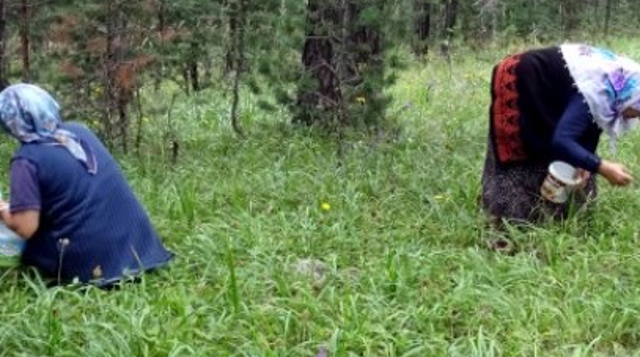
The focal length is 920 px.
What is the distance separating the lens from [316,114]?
25.4 ft

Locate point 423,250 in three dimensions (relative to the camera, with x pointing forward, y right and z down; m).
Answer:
(5.04, 0.57, 0.40)

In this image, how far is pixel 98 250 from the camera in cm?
480

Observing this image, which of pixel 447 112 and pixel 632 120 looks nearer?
pixel 632 120

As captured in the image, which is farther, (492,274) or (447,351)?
(492,274)

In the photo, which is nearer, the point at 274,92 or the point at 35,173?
the point at 35,173

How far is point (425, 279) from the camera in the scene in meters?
4.65

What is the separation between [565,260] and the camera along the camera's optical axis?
4804 millimetres

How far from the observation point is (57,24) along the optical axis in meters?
9.06

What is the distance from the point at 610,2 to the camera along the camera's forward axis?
35.8 m

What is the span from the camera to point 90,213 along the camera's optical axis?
15.8 ft

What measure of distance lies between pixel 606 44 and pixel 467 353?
39.0ft

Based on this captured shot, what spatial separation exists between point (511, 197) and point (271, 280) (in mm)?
1568

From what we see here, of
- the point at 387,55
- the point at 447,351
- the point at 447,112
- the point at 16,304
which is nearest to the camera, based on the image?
the point at 447,351

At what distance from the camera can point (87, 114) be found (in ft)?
25.8

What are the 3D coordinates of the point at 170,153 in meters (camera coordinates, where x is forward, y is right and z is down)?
(7.97, -1.25, -0.22)

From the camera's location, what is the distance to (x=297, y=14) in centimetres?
753

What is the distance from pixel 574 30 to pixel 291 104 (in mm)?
13705

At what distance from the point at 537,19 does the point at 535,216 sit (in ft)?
44.2

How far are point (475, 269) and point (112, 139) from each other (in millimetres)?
4232

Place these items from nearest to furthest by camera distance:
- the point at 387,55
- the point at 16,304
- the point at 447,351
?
the point at 447,351, the point at 16,304, the point at 387,55

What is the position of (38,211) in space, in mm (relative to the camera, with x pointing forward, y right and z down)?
(4734, -1373, 160)

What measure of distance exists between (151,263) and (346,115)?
269 cm
